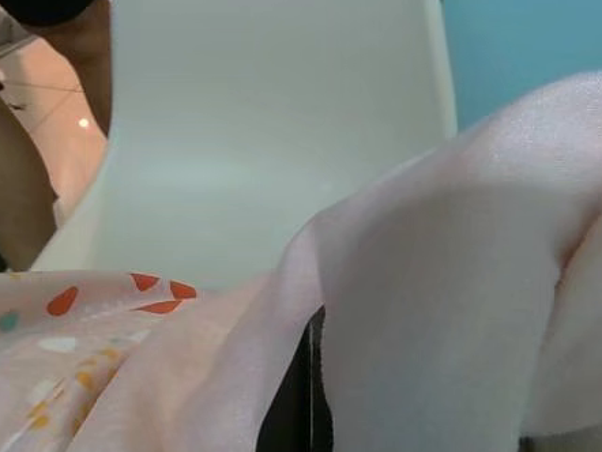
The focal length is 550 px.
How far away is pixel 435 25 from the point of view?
1.338ft

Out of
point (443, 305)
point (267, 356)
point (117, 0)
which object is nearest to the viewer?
point (443, 305)

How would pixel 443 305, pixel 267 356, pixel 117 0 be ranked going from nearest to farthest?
pixel 443 305 < pixel 267 356 < pixel 117 0

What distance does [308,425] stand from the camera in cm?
6.9

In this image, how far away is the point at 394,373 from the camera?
0.199 ft

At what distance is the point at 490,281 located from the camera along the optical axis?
0.060 metres

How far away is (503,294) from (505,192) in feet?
0.042

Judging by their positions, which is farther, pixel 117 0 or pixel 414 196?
pixel 117 0

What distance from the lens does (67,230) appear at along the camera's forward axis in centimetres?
55.2

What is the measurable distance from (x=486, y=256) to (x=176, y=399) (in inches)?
3.47

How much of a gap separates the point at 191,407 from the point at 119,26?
1.608 ft

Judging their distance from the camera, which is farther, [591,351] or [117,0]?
[117,0]

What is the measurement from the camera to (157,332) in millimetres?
148

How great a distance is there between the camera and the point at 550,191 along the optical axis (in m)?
0.066

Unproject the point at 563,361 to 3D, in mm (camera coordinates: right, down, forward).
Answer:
(32, 17, 67)

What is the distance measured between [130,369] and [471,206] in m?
0.103

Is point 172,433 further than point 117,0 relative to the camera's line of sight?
No

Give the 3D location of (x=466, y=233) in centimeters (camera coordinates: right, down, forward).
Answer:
(1.9, 0.1, 6.4)

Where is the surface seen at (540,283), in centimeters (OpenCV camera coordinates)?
(2.7, 0.7, 6.2)

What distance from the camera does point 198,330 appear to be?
0.144 metres

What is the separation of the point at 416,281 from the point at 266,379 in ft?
0.171

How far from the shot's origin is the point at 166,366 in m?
0.135
